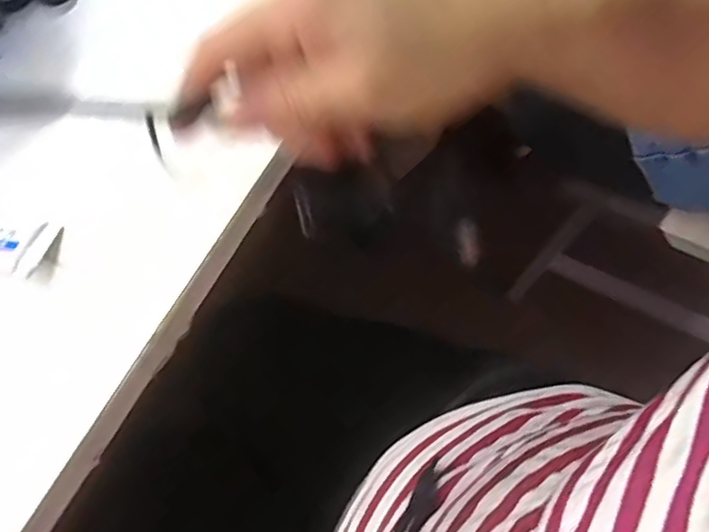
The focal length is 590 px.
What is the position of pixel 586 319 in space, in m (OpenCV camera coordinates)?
(0.395, 0.091, 1.038)

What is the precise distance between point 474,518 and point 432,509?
0.173ft

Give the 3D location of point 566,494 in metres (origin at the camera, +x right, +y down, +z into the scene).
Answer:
(0.096, 0.104, 0.279)

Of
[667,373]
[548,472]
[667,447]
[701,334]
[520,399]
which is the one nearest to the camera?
[667,447]

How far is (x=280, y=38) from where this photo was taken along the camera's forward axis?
19.4 cm

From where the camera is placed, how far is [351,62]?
0.637 ft

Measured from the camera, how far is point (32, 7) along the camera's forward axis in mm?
386

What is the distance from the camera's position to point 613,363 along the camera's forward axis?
1.04m

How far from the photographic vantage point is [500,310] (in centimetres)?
110.8

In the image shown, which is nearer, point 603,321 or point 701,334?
point 701,334

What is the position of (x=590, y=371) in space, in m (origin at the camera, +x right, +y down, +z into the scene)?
(0.410, 0.184, 1.066)

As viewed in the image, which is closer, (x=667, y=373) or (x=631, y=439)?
(x=631, y=439)

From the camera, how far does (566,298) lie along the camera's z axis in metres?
1.04

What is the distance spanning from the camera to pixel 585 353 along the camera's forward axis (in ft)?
3.48

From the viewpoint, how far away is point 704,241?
2.142 feet

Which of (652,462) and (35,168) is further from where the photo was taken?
(35,168)

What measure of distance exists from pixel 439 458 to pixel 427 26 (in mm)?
288

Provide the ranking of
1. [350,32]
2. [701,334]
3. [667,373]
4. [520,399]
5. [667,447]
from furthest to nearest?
[667,373], [701,334], [520,399], [667,447], [350,32]

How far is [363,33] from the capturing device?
0.625 ft

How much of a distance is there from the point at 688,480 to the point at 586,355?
0.87 m

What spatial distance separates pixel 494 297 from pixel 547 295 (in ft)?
0.30

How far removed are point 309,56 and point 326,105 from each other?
18 millimetres

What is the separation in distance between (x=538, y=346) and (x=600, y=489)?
87.0 cm
